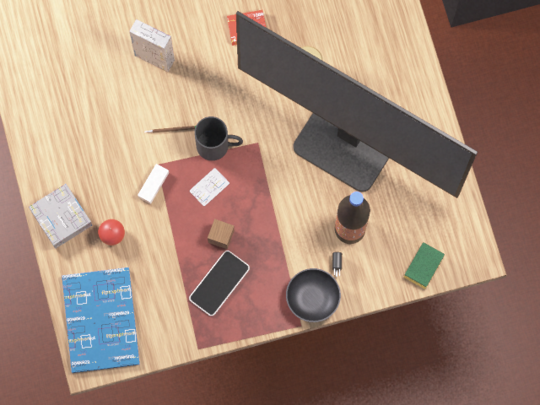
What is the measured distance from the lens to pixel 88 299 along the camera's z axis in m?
4.28

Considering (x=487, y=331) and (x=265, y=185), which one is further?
(x=487, y=331)

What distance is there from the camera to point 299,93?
421.0 cm

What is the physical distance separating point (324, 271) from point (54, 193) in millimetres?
680

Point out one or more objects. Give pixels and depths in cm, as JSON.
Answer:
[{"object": "box", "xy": [60, 216], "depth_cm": 430.3}, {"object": "plug", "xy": [337, 262], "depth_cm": 428.2}]

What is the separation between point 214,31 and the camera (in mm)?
4463

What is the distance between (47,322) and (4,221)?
0.33 m

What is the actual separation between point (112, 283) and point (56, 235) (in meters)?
0.18

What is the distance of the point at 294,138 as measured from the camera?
4.39 m

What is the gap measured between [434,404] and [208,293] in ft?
3.38

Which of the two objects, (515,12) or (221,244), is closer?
(221,244)

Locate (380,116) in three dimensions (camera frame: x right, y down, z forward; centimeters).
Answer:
(24.8, -19.3, 401.7)

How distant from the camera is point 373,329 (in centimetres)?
509.2

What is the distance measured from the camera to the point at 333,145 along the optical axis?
438.1cm

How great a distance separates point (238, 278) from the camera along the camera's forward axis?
14.099ft

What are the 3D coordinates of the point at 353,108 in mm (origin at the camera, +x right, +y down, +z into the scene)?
(192, -215, 4072)

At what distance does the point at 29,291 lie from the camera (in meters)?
5.11
